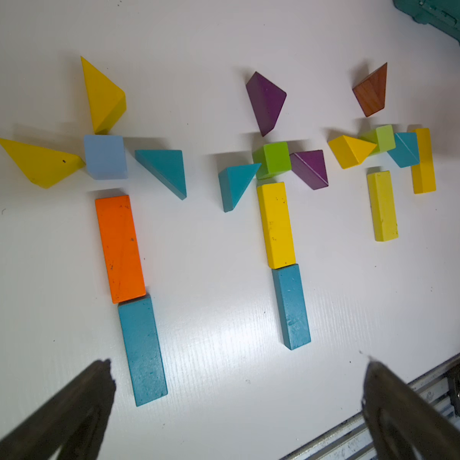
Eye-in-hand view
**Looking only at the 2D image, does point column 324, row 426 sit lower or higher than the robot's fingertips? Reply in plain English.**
In the 2D image, point column 324, row 426 appears lower than the robot's fingertips.

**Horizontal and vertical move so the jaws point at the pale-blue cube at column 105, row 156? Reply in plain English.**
In the plane normal to the approach direction, the tool must move to align with the pale-blue cube at column 105, row 156 by 11.1 centimetres to the left and 4.1 centimetres up.

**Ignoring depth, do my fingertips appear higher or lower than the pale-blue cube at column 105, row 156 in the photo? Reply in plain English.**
The fingertips are lower in the photo.

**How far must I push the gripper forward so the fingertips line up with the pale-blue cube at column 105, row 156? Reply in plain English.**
In the pointing direction, the distance still to close between the jaws and the pale-blue cube at column 105, row 156 is 15.5 centimetres.

